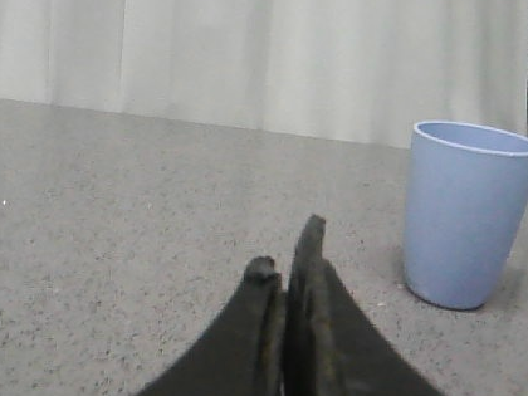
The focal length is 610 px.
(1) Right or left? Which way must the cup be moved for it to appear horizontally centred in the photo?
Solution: left
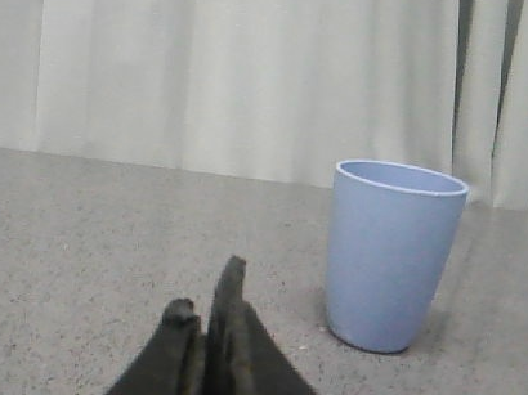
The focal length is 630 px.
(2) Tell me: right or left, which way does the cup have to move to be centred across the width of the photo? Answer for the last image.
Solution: left
